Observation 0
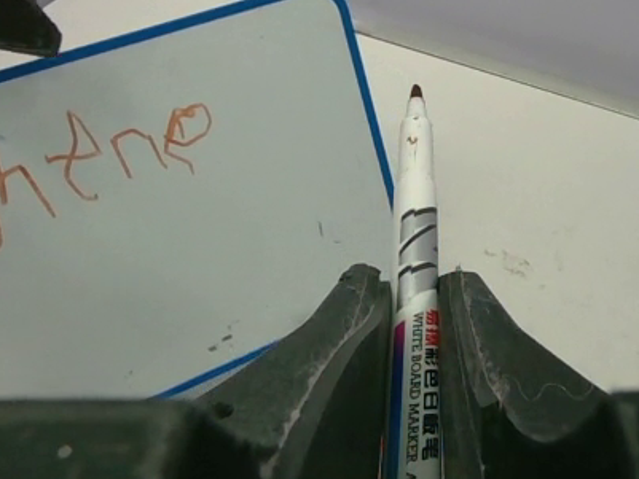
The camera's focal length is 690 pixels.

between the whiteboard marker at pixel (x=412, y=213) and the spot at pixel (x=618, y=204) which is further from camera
The spot at pixel (x=618, y=204).
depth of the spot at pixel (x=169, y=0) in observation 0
78.7 centimetres.
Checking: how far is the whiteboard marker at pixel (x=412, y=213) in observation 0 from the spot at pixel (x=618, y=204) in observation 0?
43.9 centimetres.
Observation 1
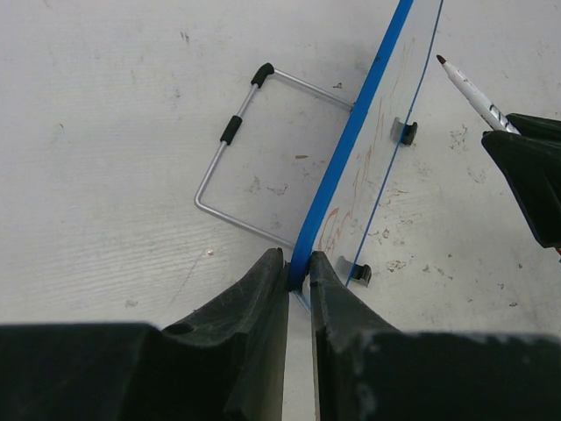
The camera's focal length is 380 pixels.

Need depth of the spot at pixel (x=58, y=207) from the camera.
30.4 centimetres.
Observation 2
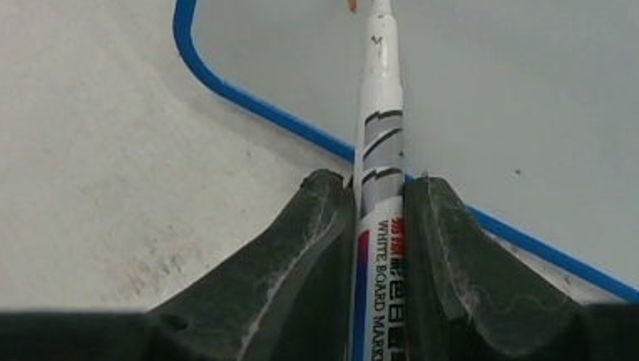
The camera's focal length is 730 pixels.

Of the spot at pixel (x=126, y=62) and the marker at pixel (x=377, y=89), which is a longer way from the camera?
The spot at pixel (x=126, y=62).
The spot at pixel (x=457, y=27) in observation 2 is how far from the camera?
18.4 centimetres.
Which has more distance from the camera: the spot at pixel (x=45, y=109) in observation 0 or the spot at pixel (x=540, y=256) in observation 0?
The spot at pixel (x=540, y=256) in observation 0.
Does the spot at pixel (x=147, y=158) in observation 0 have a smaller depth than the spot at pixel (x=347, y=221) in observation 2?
No.
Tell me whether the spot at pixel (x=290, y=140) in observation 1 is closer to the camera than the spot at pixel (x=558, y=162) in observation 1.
No.
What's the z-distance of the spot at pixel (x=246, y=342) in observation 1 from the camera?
6.9 centimetres.
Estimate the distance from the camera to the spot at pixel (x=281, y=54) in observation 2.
21.1 centimetres.
